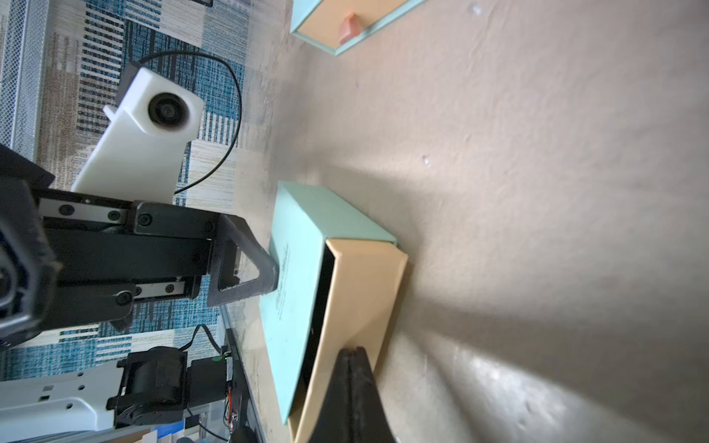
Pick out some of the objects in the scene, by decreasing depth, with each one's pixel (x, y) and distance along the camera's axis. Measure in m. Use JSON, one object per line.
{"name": "patterned blue rug", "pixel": [90, 42], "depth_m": 0.531}
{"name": "light blue box", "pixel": [305, 216], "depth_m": 0.122}

